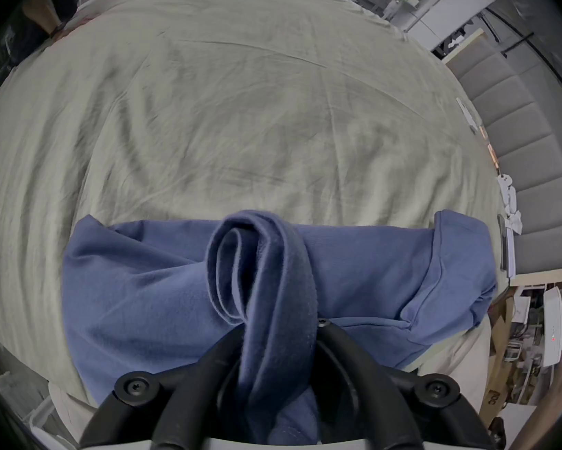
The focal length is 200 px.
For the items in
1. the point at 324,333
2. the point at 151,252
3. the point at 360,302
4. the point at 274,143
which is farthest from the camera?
the point at 274,143

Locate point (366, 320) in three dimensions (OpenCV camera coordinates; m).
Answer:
(0.062, 0.070, 0.122)

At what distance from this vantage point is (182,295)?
9.7cm

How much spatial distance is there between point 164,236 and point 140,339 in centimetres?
6.9

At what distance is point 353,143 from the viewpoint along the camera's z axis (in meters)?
0.171

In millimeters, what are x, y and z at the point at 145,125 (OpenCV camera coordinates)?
(-107, -78, 118)

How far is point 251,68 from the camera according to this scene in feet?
0.511

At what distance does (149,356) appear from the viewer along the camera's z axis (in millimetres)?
88

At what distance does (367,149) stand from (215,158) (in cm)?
14.5

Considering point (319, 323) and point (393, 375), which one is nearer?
point (393, 375)

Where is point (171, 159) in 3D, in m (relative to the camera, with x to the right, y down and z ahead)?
(-0.078, -0.046, 0.121)

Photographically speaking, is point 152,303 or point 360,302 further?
point 360,302

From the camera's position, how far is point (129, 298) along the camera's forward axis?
9.0 cm

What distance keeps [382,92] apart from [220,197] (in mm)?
270

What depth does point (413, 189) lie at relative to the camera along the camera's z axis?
188mm

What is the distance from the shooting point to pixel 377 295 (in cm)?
12.7

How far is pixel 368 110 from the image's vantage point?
0.192 metres

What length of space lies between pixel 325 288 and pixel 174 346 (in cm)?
10.3

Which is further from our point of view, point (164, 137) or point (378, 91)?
point (378, 91)

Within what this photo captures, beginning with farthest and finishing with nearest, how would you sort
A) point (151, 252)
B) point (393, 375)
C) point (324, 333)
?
point (151, 252)
point (324, 333)
point (393, 375)

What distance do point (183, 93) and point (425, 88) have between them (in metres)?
0.497

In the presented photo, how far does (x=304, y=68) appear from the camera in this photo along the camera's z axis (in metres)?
0.177
